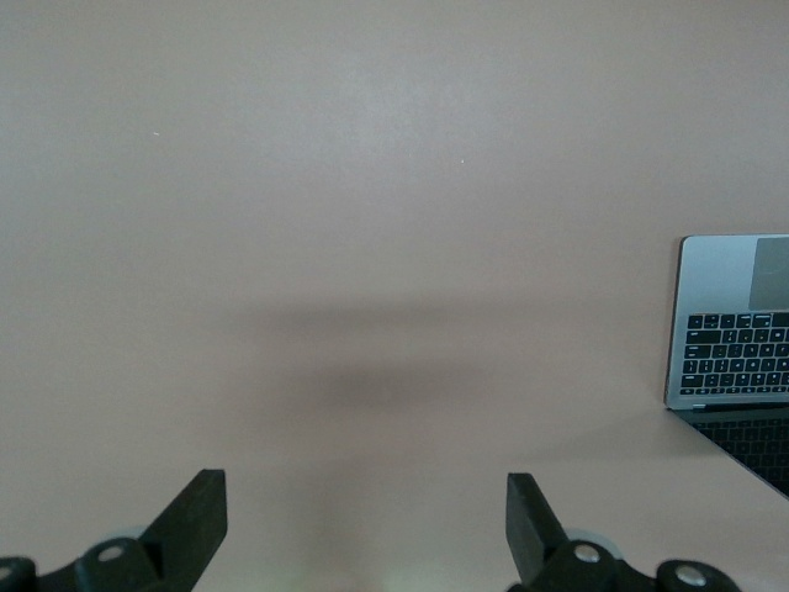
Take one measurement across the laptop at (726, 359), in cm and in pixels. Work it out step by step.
True size ≈ 23.6 cm
Endpoints: (726, 236), (726, 452)
Apparent size = 452 - 236 = 216 px
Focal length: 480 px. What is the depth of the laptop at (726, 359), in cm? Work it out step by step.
Depth = focal length · true size / apparent size = 480 · 23.6 / 216 = 52.4 cm
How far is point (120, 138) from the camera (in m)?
0.502
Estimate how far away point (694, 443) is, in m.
0.591
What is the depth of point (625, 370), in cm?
57.0
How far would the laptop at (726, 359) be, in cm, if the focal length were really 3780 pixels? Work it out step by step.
Depth = focal length · true size / apparent size = 3780 · 23.6 / 216 = 413.0 cm
